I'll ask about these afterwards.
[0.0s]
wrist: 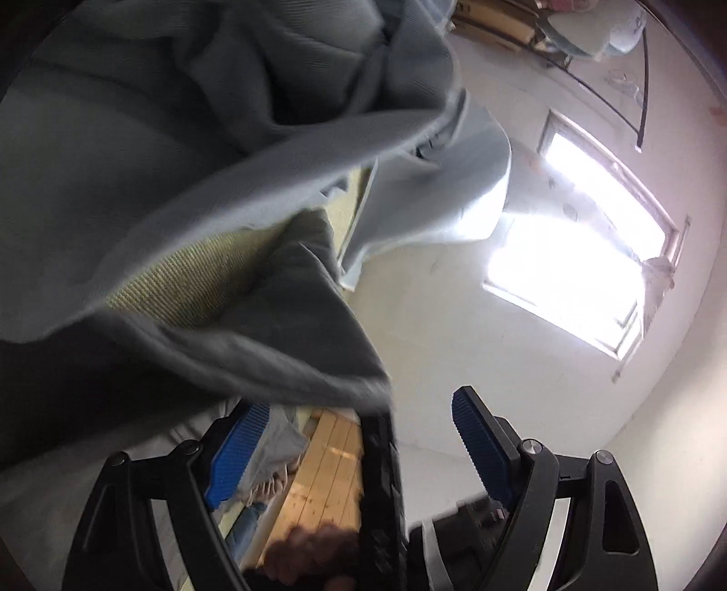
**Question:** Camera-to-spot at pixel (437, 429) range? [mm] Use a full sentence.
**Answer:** The spot at pixel (437, 429) lies at roughly 1642 millimeters from the camera.

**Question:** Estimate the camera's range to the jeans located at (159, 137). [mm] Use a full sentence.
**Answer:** The jeans located at (159, 137) appear at a camera distance of 60 millimeters.

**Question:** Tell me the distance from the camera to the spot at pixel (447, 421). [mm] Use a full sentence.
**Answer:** In this image, the depth of the spot at pixel (447, 421) is roughly 1597 millimeters.

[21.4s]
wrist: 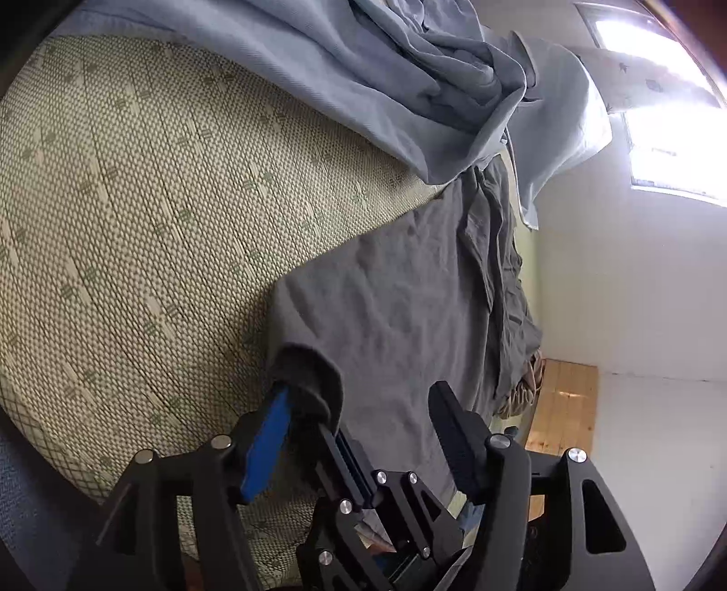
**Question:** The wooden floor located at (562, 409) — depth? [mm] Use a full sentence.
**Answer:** The camera's distance to the wooden floor located at (562, 409) comes out to 1194 millimeters.

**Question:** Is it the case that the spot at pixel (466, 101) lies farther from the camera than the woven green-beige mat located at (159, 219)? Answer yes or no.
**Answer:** yes

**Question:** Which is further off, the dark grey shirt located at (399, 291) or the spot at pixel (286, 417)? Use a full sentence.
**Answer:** Of the dark grey shirt located at (399, 291) and the spot at pixel (286, 417), the one sitting further away is the dark grey shirt located at (399, 291).

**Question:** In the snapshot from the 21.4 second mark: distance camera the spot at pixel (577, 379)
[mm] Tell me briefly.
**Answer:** The depth of the spot at pixel (577, 379) is 1291 millimeters.

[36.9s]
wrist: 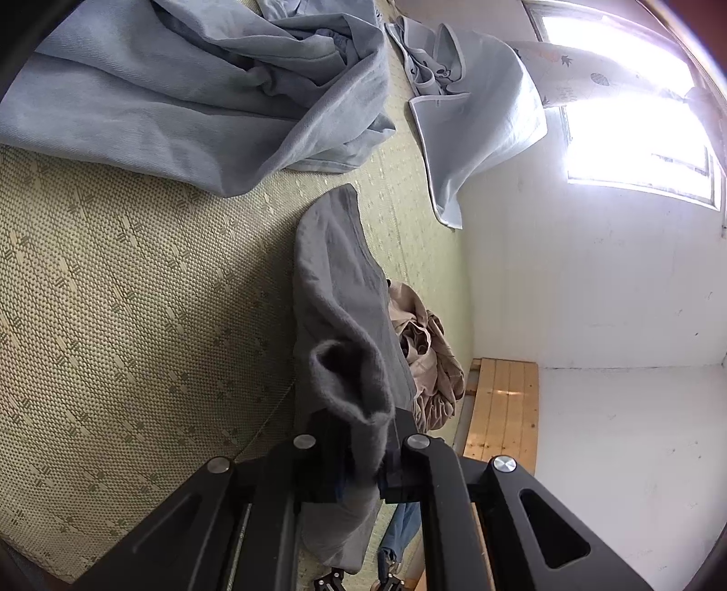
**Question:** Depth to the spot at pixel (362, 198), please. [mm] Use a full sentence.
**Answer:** The estimated depth of the spot at pixel (362, 198) from the camera is 350 millimeters.

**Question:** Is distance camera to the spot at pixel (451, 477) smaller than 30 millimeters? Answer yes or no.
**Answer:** no

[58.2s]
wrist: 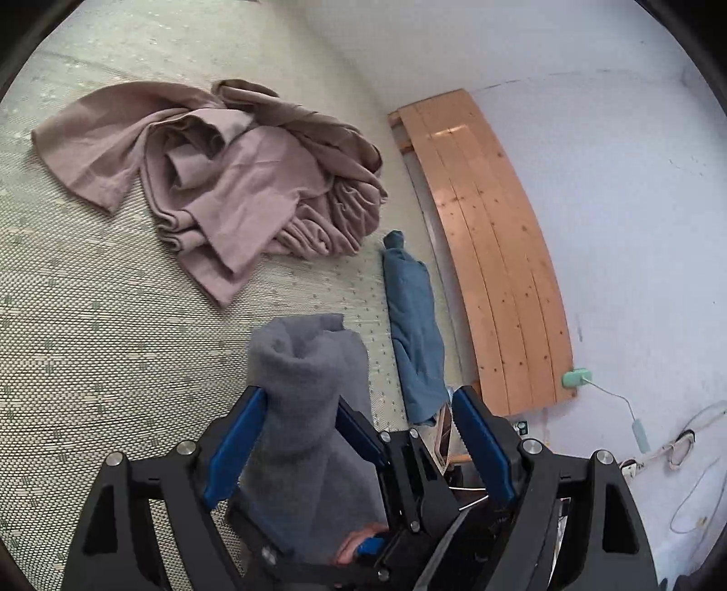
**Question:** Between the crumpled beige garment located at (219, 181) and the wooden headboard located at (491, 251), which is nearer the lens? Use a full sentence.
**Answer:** Between the wooden headboard located at (491, 251) and the crumpled beige garment located at (219, 181), the one that comes first in depth is the crumpled beige garment.

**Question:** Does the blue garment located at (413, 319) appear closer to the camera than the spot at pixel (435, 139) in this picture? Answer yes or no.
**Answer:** yes

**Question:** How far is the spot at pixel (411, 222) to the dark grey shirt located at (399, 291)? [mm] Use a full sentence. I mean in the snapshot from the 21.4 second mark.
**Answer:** From the spot at pixel (411, 222) to the dark grey shirt located at (399, 291) it is 56 millimeters.

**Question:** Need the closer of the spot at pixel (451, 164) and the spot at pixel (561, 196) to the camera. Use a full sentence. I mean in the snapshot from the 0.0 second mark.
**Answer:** Comparing the spot at pixel (451, 164) and the spot at pixel (561, 196), the smaller distance from the camera belongs to the spot at pixel (451, 164).

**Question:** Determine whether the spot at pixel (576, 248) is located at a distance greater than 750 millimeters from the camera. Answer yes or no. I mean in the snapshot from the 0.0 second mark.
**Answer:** yes

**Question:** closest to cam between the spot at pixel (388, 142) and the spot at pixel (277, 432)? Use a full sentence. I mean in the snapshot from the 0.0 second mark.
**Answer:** Looking at the spot at pixel (388, 142) and the spot at pixel (277, 432), the camera sits closer to the spot at pixel (388, 142).

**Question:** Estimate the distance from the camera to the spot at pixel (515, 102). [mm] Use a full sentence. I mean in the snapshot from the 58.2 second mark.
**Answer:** The z-distance from the camera to the spot at pixel (515, 102) is 927 millimeters.

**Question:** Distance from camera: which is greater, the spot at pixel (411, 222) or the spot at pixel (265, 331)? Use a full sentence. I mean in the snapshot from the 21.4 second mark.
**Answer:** Of the spot at pixel (411, 222) and the spot at pixel (265, 331), the one with the larger depth is the spot at pixel (411, 222).

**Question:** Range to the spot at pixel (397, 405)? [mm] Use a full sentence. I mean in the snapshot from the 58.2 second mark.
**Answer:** The z-distance from the camera to the spot at pixel (397, 405) is 438 millimeters.

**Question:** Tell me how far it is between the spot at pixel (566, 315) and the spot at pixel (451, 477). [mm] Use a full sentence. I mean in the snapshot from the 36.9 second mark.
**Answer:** The direct distance between the spot at pixel (566, 315) and the spot at pixel (451, 477) works out to 1669 millimeters.

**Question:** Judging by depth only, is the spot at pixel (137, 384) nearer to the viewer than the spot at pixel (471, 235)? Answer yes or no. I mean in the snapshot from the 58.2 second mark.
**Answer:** yes

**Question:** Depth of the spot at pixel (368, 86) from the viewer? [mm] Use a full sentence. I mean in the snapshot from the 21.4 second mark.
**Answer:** The spot at pixel (368, 86) appears at a camera distance of 152 millimeters.

